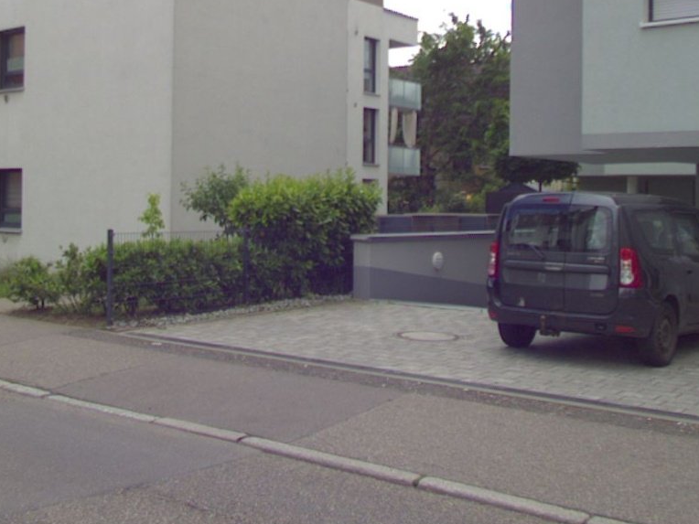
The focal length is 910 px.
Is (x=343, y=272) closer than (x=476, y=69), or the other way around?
(x=343, y=272)

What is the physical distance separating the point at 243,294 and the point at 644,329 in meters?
6.18

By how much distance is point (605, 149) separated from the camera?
1194cm

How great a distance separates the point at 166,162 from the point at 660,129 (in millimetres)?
8694

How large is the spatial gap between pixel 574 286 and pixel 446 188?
3356 cm

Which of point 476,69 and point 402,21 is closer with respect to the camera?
point 402,21

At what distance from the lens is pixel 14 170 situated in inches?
752

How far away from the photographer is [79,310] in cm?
1147

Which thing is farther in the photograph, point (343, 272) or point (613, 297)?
point (343, 272)

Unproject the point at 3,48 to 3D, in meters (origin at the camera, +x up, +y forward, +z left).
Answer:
(4.68, 19.74, 7.86)

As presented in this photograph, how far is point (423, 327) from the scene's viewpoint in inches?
447

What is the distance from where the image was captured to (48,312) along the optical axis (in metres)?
11.6

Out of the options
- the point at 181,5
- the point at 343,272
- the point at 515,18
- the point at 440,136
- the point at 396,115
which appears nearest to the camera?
the point at 515,18

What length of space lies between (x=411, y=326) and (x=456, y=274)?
193 inches

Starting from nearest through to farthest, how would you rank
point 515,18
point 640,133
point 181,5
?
point 640,133 → point 515,18 → point 181,5

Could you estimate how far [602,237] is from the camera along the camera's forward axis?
8863 millimetres

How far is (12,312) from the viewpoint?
1219 cm

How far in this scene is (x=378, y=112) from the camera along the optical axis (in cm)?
3680

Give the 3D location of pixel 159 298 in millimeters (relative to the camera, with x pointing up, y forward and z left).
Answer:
(-456, 11581, 2440)

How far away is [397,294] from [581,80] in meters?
4.17

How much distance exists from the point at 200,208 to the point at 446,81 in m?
32.5

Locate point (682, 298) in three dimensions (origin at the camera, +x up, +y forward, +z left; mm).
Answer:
(-316, 9257, -3183)

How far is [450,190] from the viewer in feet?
138
